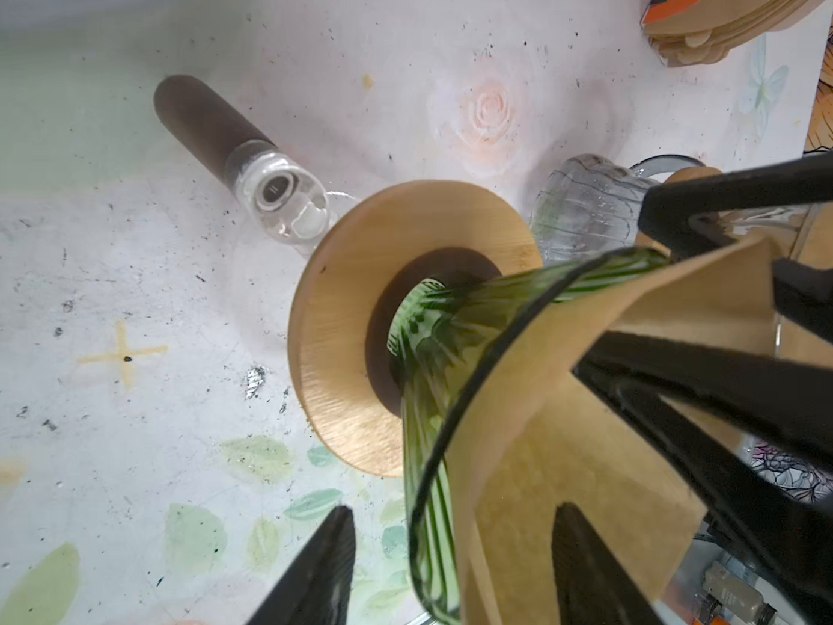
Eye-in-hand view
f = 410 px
How far apart are the fingertips and the round wooden collar at x=343, y=302?

roughly 0.065 m

